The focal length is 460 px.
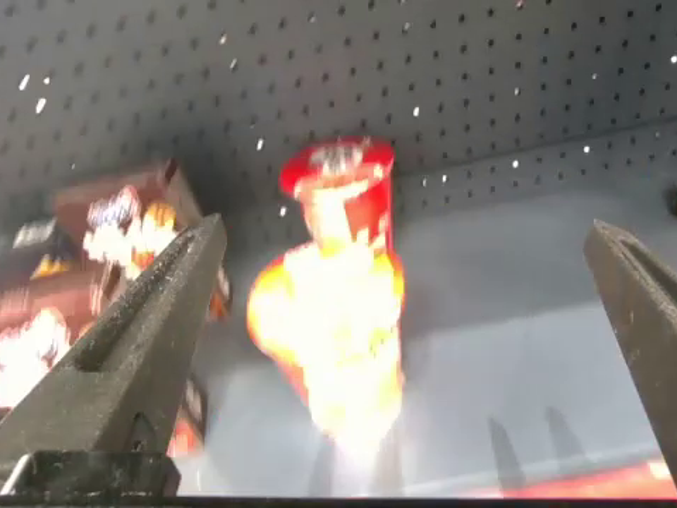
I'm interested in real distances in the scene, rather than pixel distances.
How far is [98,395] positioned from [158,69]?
1.277 feet

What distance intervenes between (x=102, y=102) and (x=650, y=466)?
0.485m

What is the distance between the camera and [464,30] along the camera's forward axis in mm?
394

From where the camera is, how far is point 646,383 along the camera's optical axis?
8.3cm

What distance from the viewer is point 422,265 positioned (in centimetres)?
43.7

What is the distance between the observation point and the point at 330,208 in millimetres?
377

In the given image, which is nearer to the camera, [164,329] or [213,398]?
[164,329]

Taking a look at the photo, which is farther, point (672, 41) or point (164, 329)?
point (672, 41)

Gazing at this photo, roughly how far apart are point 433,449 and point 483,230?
0.238 m

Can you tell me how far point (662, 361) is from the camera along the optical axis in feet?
0.257

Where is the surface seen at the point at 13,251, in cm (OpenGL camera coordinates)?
(-27.6, 0.2, -41.1)

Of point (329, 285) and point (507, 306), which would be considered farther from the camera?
point (507, 306)

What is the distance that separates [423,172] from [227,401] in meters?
0.283

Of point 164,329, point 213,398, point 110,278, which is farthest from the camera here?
point 213,398

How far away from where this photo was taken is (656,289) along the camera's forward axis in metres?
0.083

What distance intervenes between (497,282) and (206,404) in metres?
0.258

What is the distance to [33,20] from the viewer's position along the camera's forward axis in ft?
1.215

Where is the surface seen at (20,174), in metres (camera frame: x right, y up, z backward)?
(-0.292, 0.073, -0.445)

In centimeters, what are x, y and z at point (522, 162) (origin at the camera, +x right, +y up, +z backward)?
(19.1, 9.4, -47.1)

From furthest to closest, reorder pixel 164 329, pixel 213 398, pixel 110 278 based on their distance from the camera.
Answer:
1. pixel 213 398
2. pixel 110 278
3. pixel 164 329

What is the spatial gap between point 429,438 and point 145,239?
0.257 m

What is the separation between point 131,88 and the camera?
0.404 m

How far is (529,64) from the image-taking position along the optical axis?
0.414 m
